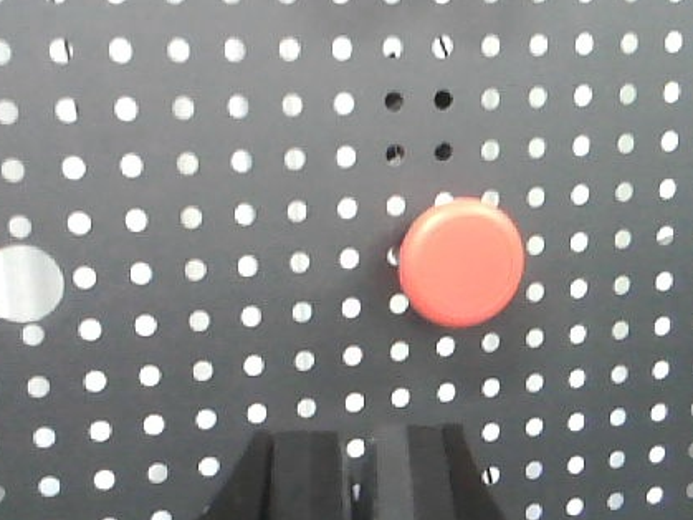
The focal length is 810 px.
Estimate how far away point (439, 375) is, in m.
0.273
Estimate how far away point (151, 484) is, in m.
0.256
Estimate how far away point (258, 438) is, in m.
0.109
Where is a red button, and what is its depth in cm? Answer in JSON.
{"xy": [463, 249], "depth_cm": 24.7}
